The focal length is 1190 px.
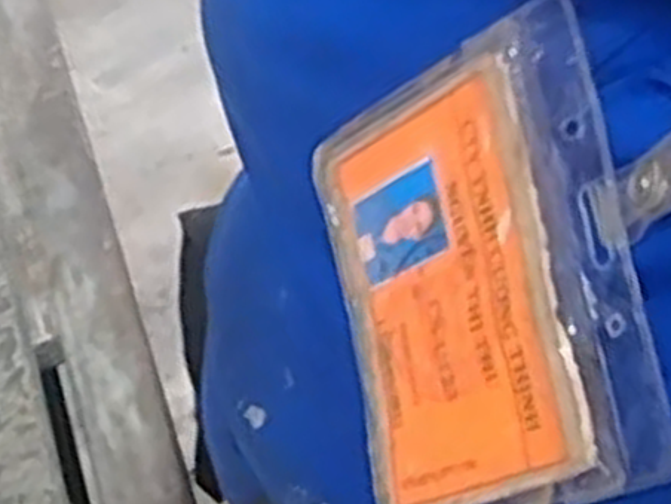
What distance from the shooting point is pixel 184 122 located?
169.7cm

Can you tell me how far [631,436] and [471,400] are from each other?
42mm

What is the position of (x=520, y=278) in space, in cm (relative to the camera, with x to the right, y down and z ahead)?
(3.8, 0.5, 24.3)

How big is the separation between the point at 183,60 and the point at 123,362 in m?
1.084

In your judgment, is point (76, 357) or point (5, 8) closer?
point (76, 357)

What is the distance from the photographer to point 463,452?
252 mm

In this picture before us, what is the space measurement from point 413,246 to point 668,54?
0.073 m

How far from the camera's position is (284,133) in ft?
0.999

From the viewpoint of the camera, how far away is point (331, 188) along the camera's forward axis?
0.292 metres

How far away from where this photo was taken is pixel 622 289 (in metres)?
0.223

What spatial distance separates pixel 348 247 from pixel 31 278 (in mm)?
462

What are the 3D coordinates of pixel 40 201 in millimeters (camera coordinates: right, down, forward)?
(-182, -31, 742)

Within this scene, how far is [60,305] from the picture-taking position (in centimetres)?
70.0

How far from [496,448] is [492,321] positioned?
0.026m

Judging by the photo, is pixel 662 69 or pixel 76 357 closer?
pixel 662 69

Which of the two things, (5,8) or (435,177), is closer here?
(435,177)

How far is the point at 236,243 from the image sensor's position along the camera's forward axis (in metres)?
0.424

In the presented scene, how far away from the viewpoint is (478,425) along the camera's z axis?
0.249 metres

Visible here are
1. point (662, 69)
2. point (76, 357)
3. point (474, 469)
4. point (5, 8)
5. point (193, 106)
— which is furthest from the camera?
point (193, 106)

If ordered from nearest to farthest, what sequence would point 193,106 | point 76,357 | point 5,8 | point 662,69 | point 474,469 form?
1. point 662,69
2. point 474,469
3. point 76,357
4. point 5,8
5. point 193,106

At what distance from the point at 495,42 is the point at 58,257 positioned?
0.508 meters

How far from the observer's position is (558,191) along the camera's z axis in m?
0.237

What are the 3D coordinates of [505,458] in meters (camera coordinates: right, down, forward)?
(0.035, 0.042, 0.242)
